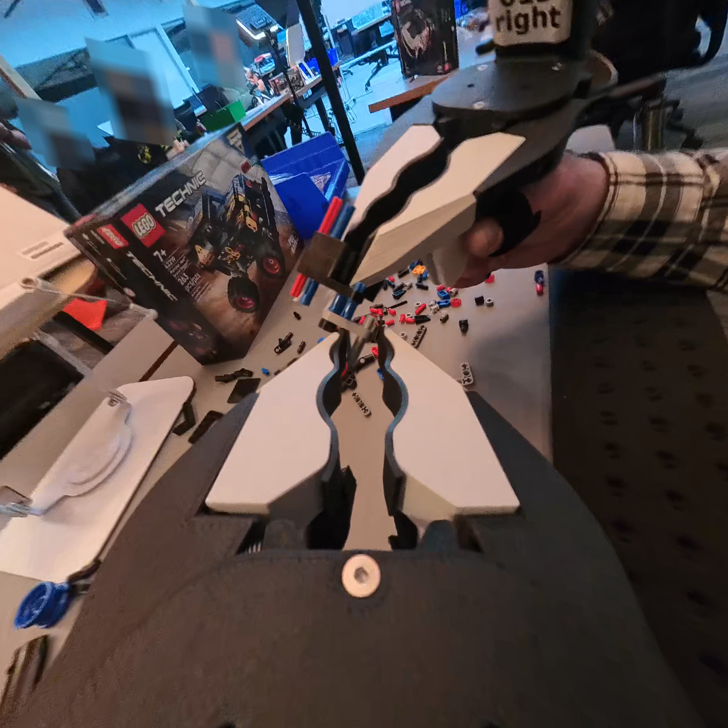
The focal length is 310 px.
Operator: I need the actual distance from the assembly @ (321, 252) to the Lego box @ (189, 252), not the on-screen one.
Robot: That's roughly 26.6 centimetres.
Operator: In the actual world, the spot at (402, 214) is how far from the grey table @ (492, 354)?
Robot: About 17.7 centimetres, straight-line.
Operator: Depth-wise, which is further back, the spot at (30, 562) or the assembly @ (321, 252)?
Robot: The spot at (30, 562) is deeper.
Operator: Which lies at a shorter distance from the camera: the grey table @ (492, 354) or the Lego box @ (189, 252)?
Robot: The nearer one is the grey table.
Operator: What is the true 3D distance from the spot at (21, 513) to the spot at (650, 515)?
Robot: Roughly 52.6 centimetres.
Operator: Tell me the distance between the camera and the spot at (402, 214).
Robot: 13.2 centimetres, roughly.
